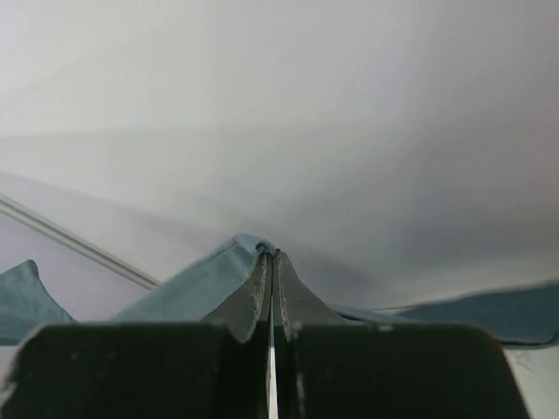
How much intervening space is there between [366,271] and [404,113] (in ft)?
1.114

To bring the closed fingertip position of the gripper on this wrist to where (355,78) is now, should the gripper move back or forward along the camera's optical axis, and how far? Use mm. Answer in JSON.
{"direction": "forward", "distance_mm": 169}

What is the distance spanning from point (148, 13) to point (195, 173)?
0.229 meters

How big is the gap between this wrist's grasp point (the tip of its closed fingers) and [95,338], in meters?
0.117

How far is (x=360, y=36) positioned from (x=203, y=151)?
25.5cm

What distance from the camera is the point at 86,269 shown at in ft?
2.880

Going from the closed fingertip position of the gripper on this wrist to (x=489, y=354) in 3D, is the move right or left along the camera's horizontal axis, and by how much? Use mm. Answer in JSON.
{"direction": "right", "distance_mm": 22}

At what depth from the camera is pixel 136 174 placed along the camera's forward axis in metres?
0.560

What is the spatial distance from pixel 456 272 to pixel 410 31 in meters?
0.392

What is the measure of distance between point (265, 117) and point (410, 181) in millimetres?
185

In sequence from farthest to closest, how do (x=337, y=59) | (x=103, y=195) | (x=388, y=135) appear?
1. (x=103, y=195)
2. (x=388, y=135)
3. (x=337, y=59)

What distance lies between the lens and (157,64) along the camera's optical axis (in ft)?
1.216

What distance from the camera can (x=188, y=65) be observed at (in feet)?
1.184

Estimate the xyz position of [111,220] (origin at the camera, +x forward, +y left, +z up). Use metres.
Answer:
(0.730, 0.358, -0.021)

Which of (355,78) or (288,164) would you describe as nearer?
(355,78)

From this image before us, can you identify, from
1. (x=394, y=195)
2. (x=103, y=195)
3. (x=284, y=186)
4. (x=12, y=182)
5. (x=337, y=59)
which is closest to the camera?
(x=337, y=59)

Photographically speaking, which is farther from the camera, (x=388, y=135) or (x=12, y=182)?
(x=12, y=182)

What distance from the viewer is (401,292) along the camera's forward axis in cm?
63.3

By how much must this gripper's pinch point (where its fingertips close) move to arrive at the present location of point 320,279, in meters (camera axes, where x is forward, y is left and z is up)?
(0.537, -0.087, -0.118)

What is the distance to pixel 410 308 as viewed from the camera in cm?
66.4

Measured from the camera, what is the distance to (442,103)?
0.312 m

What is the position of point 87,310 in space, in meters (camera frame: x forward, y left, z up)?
(0.856, 0.481, -0.253)

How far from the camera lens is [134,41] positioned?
355 mm

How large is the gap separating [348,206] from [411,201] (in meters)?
0.084

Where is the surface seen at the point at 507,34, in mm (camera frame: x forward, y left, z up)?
(254, -172, 132)

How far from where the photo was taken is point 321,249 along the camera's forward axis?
1.925 feet

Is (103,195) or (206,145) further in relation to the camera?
(103,195)
